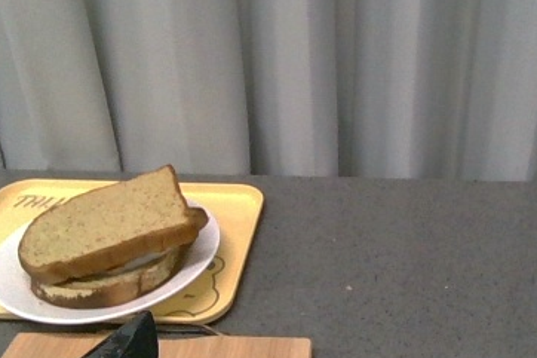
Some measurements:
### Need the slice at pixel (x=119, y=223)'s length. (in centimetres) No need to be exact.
Somewhere around 14 cm.

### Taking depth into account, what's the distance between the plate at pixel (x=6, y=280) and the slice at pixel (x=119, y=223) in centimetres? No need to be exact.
roughly 12 cm

